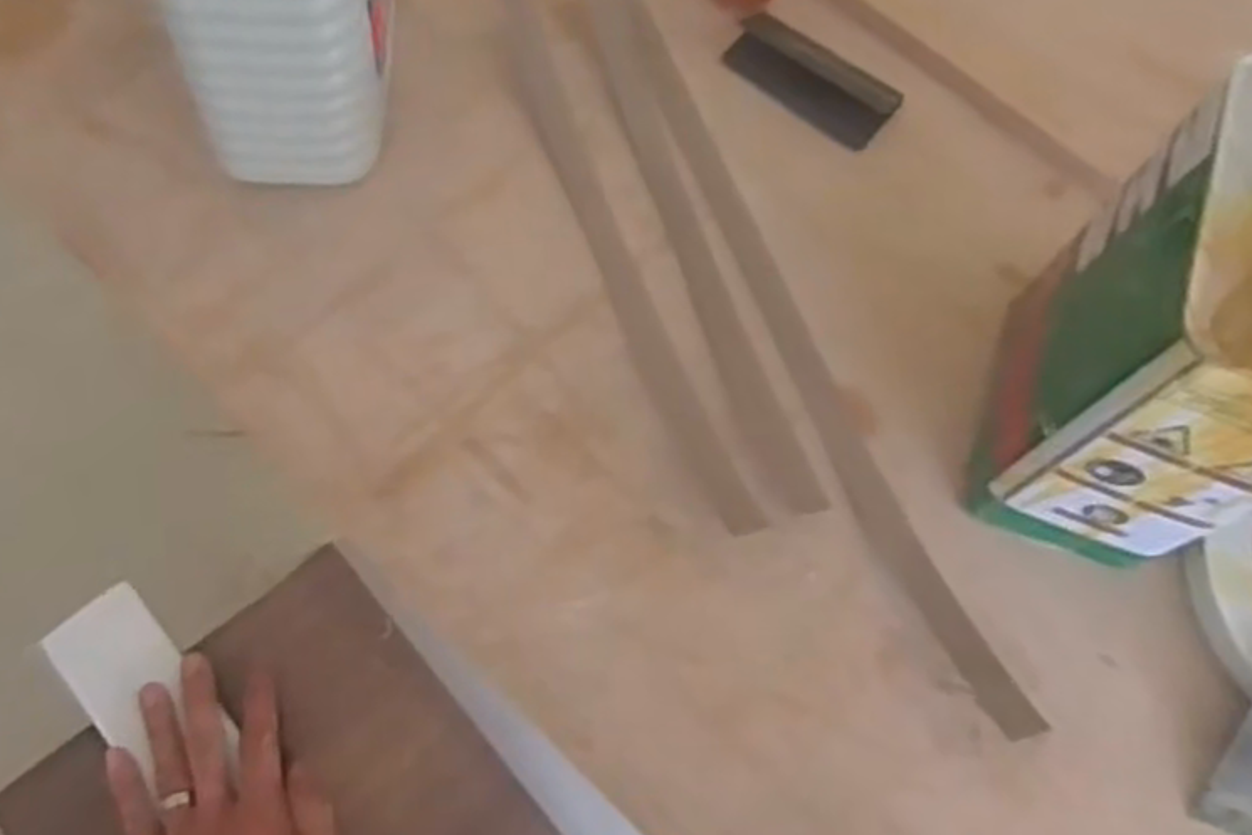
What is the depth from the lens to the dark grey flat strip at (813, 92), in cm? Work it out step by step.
Edge pixels: (739, 31), (885, 128)
Actual size parallel to the image plane: about 11.4 cm
Apparent size = sqrt((885 - 739)^2 + (128 - 31)^2) = 175 px
Focal length: about 1170 px
Depth = focal length * actual size / apparent size = 1170 * 11.4 / 175 = 76.2 cm
